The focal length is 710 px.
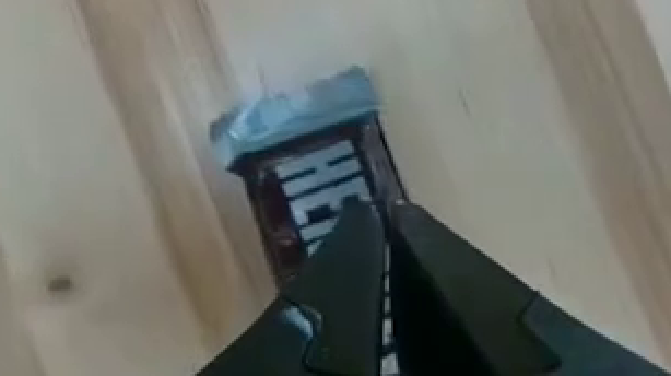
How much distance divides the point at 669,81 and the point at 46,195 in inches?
4.76

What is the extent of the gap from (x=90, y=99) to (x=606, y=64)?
0.324 feet

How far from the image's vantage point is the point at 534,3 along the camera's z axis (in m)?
0.130

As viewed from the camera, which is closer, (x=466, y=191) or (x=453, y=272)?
(x=453, y=272)

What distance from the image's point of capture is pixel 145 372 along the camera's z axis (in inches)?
5.59

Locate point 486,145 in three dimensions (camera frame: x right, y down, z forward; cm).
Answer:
(2.8, -0.8, 13.3)

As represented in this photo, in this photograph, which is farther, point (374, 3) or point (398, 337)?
point (374, 3)

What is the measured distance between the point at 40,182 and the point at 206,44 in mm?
43

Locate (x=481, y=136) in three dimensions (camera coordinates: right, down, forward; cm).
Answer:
(2.7, -1.0, 13.3)

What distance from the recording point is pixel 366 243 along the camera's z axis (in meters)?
0.091

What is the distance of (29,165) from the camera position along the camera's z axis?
5.52 inches

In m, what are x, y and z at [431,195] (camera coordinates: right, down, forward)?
(0.018, 0.001, 0.135)

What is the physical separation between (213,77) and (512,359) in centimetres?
8.9

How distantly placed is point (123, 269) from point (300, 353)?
0.085 m

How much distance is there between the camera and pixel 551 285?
135 mm

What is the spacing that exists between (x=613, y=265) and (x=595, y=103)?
0.030 meters

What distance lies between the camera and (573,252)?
134 millimetres

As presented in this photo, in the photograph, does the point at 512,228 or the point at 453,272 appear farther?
the point at 512,228

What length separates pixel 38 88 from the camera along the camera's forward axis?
139mm

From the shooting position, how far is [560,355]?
65 mm

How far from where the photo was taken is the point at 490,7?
131 millimetres
